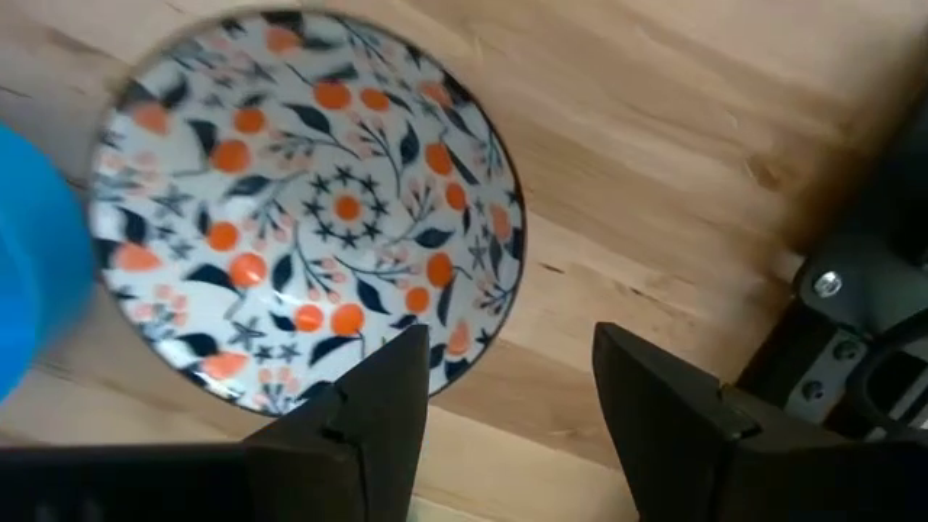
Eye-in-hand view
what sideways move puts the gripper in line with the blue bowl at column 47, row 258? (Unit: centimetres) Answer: 14.7 centimetres to the left or so.
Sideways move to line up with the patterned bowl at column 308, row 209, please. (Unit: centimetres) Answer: Should be 7.3 centimetres to the left.
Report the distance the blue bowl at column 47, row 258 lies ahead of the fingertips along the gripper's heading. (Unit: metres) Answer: Approx. 0.045 metres.
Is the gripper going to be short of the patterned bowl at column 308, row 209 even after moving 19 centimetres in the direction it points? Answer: no
